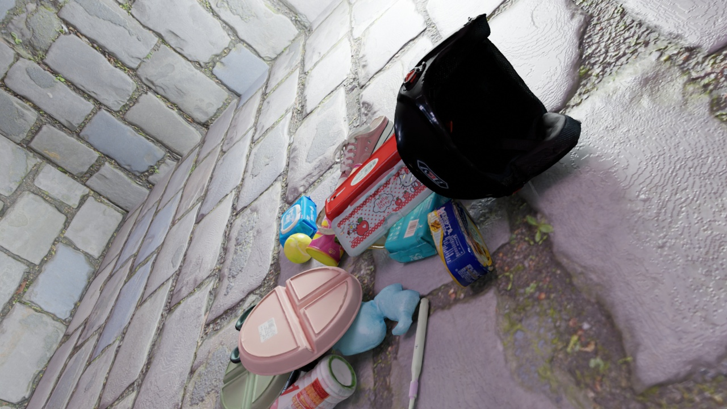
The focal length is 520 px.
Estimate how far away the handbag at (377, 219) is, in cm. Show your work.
Edge pixels: (341, 245), (417, 179)
Actual size ~ 19.1 cm
Apparent size = sqrt((417 - 341)**2 + (245 - 179)**2) = 101 px
Distance from the camera = focal length * actual size / apparent size = 520 * 19.1 / 101 = 98.3 cm
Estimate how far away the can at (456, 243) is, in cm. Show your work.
Edge pixels: (439, 207), (479, 278)
Actual size ~ 11.8 cm
Apparent size = sqrt((479 - 439)**2 + (278 - 207)**2) = 81 px
Distance from the camera = focal length * actual size / apparent size = 520 * 11.8 / 81 = 75.8 cm
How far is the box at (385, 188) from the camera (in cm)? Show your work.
Edge pixels: (334, 233), (407, 168)
Actual size ~ 17.0 cm
Apparent size = sqrt((407 - 334)**2 + (233 - 168)**2) = 98 px
Distance from the camera = focal length * actual size / apparent size = 520 * 17.0 / 98 = 90.2 cm
